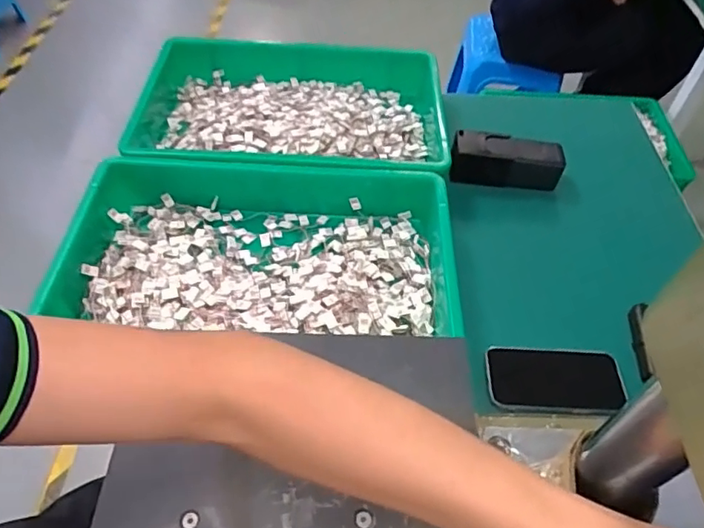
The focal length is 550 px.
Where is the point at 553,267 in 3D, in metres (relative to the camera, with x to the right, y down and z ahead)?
(0.260, 0.004, 0.703)

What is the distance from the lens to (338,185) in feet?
2.350

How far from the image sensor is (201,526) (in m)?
0.410

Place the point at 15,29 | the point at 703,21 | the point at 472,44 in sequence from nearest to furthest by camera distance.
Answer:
the point at 703,21 < the point at 472,44 < the point at 15,29

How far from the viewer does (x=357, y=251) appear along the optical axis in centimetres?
68.9

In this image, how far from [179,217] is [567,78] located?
130.1cm

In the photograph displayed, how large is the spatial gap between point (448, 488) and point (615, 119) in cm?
81.6

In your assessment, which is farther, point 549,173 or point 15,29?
point 15,29

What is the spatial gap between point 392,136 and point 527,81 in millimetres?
938

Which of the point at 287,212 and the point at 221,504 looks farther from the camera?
the point at 287,212

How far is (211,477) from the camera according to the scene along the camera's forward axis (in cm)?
43.2

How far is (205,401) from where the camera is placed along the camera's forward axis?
29.1 cm

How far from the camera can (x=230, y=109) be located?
0.829 metres

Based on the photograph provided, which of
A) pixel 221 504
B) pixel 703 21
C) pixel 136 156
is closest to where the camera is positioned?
pixel 221 504

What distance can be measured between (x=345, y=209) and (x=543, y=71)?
1.097 metres

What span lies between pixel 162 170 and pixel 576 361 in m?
0.549

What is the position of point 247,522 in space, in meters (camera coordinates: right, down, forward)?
(-0.079, 0.195, 0.413)

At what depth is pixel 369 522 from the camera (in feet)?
1.359

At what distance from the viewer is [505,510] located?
0.909 feet

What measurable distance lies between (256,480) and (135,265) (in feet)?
1.068

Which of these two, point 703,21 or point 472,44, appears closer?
point 703,21

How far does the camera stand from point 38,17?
2.408 metres

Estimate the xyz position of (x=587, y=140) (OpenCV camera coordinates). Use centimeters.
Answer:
(38.4, -20.1, 88.8)
